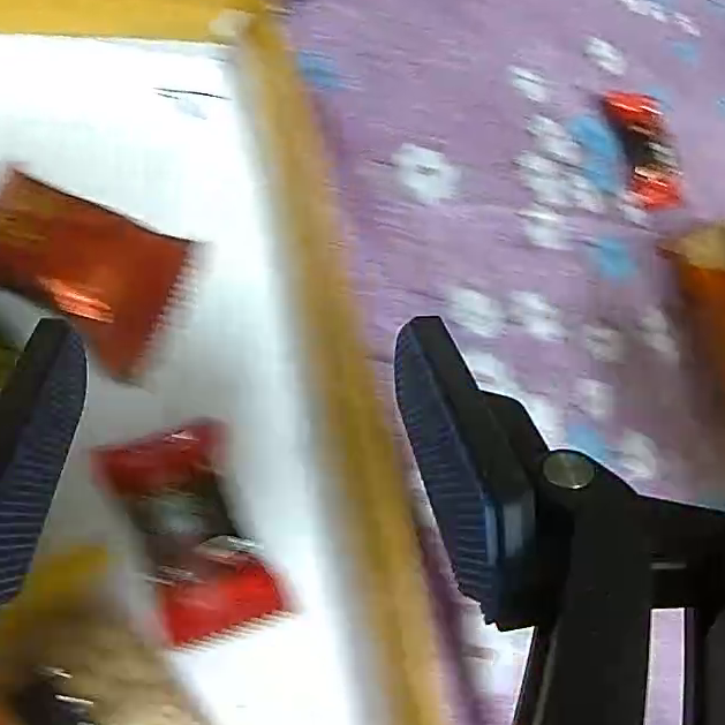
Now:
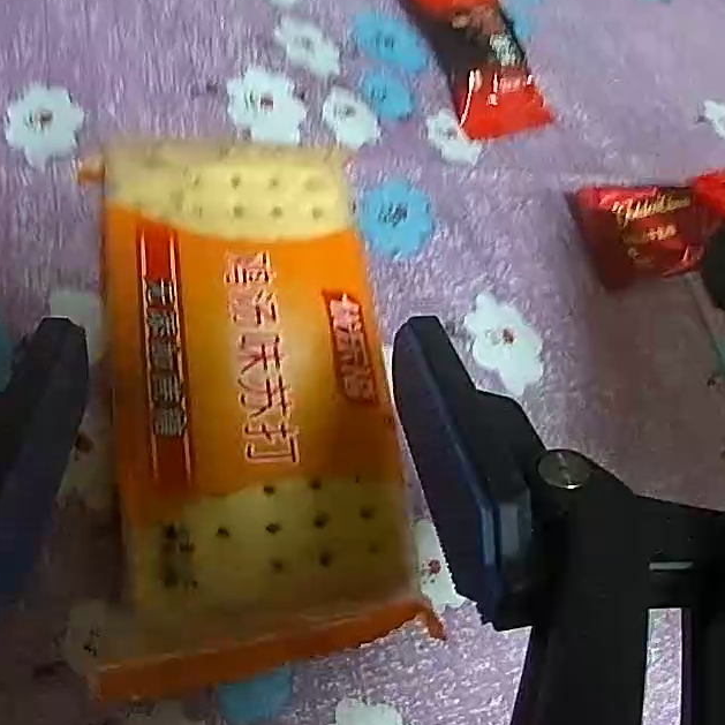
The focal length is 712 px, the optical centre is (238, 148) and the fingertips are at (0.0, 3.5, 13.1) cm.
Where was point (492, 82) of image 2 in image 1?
[656, 175]
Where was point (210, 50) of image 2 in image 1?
[502, 131]
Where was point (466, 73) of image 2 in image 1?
[638, 165]
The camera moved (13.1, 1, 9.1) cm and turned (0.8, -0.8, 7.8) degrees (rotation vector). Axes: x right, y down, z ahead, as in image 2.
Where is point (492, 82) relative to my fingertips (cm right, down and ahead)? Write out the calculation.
Match in image 1: (656, 175)
Lens distortion: too large to triangulate
Estimated depth ≈ 21.7 cm
Right of the camera ≈ 8.2 cm
Down from the camera ≈ -2.1 cm
Offset = (right, down, depth) - fingertips = (8.2, -2.1, 21.7) - (0.0, 3.5, 13.1) = (8.2, -5.6, 8.6) cm
Would closing now pinch that exact spot? no
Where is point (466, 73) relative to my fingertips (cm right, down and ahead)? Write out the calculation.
Match in image 1: (638, 165)
Lens distortion: too large to triangulate
Estimated depth ≈ 21.9 cm
Right of the camera ≈ 7.3 cm
Down from the camera ≈ -2.4 cm
Offset = (right, down, depth) - fingertips = (7.3, -2.4, 21.9) - (0.0, 3.5, 13.1) = (7.3, -5.9, 8.8) cm
Would closing now pinch that exact spot? no
